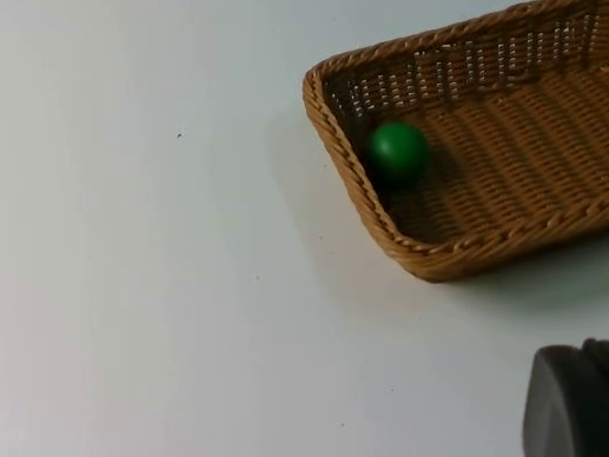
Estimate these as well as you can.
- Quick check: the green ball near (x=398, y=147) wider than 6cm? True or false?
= false
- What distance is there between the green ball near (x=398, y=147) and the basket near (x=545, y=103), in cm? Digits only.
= 14.7
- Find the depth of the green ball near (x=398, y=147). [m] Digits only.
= 0.495
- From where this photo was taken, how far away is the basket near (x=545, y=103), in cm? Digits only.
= 56.6
